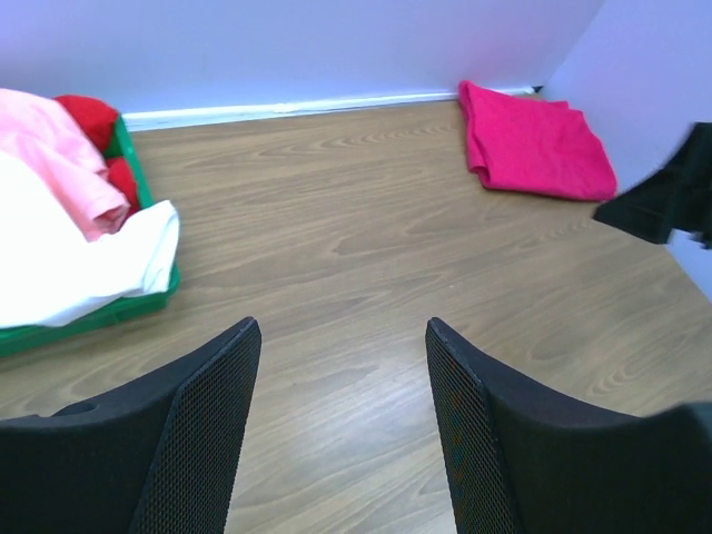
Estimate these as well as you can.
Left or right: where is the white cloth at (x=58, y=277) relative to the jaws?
Left
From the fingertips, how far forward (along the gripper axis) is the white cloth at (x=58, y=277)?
5.3 inches
